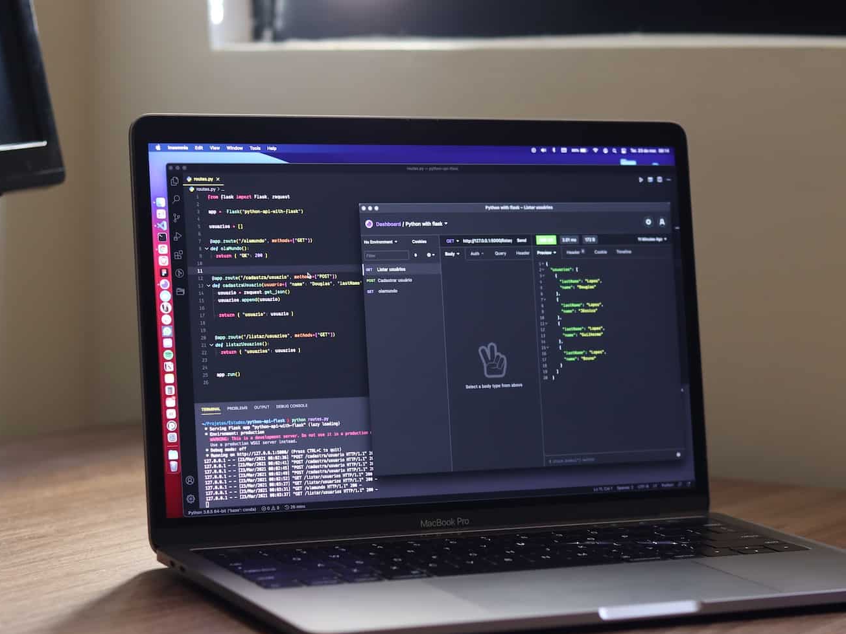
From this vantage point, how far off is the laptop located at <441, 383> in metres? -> The depth of the laptop located at <441, 383> is 0.861 m.
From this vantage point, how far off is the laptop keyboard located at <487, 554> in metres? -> The depth of the laptop keyboard located at <487, 554> is 0.798 m.
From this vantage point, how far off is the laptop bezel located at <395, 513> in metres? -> The depth of the laptop bezel located at <395, 513> is 0.844 m.
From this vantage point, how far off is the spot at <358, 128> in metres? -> The depth of the spot at <358, 128> is 0.870 m.
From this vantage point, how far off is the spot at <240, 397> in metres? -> The depth of the spot at <240, 397> is 0.832 m.
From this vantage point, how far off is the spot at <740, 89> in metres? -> The depth of the spot at <740, 89> is 1.079 m.
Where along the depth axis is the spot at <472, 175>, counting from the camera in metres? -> Measured from the camera, the spot at <472, 175> is 0.882 m away.
